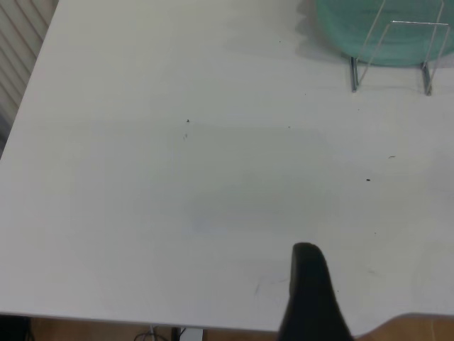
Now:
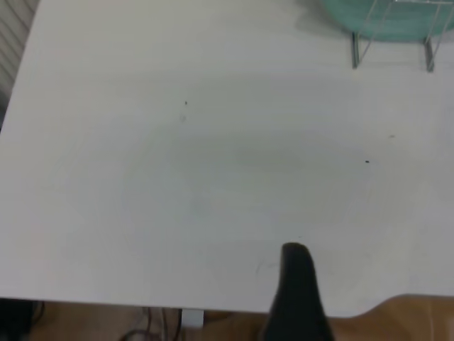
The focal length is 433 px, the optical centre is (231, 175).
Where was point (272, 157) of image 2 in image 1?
[275, 175]
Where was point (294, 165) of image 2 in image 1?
[296, 183]
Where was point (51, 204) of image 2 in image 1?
[53, 220]
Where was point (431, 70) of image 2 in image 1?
[429, 94]
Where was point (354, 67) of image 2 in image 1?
[353, 90]
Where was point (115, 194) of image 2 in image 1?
[118, 211]
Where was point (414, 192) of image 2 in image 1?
[417, 209]
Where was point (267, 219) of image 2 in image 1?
[270, 236]
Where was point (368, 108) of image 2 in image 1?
[368, 128]
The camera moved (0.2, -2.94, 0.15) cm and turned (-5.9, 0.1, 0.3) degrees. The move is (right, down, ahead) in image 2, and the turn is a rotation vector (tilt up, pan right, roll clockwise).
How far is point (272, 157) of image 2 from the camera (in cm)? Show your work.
Same point in image 1: (275, 175)
Lens distortion: small
Without the rotation = (275, 175) rotated by (5.9, -0.1, -0.3) degrees = (274, 130)
Disparity in y = 130 - 157 = -27 px
Pixels from centre = 130 - 175 = -45 px
Depth = (focal length * move down - pixels from centre * move ahead) / disparity = (433 * (-2.94) - (-45) * 0.15) / (-27) = (-1273.02 - (-6.75)) / (-27) = -1266.27 / (-27) = 46.9 cm
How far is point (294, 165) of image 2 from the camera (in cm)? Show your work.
Same point in image 1: (296, 183)
Lens distortion: small
Without the rotation = (296, 183) rotated by (5.9, -0.1, -0.3) degrees = (295, 138)
Disparity in y = 138 - 165 = -27 px
Pixels from centre = 138 - 175 = -37 px
Depth = (focal length * move down - pixels from centre * move ahead) / disparity = (433 * (-2.94) - (-37) * 0.15) / (-27) = (-1273.02 - (-5.55)) / (-27) = -1267.47 / (-27) = 46.9 cm
